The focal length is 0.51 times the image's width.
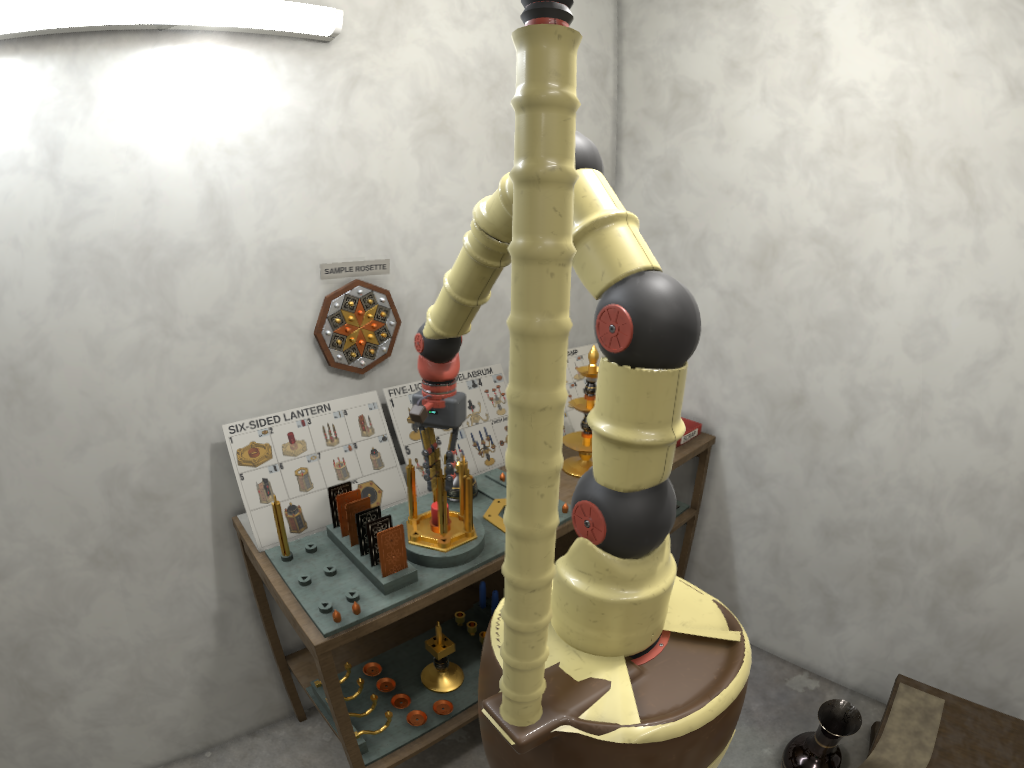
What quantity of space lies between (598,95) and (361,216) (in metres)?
1.07

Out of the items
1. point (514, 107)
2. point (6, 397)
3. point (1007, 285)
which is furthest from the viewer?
point (1007, 285)

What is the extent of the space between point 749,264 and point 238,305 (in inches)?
59.70

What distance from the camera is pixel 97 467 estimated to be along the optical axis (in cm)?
90.7

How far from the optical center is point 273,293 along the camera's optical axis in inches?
44.72

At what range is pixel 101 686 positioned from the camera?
3.080 ft

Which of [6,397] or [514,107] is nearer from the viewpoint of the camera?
[514,107]

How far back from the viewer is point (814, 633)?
5.146 feet

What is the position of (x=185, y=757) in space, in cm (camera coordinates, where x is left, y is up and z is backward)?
(104.6, -119.7, -113.6)

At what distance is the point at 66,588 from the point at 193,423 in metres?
0.56

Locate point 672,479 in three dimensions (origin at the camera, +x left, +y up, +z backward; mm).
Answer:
(-631, -376, -1965)

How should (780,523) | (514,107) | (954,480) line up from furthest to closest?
(780,523) → (954,480) → (514,107)

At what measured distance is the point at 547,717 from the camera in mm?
500

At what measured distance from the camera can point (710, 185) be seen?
1.61 metres

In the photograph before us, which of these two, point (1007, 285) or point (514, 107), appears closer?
point (514, 107)

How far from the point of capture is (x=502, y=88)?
4.692 feet

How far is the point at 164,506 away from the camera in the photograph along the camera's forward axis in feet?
3.41

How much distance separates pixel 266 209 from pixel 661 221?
1338mm

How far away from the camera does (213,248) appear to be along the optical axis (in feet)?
3.30

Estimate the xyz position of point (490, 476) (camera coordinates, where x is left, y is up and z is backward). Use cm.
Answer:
(5.9, -25.6, -142.6)

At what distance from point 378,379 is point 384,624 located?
0.70 m

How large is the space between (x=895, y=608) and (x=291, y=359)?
2.03 m
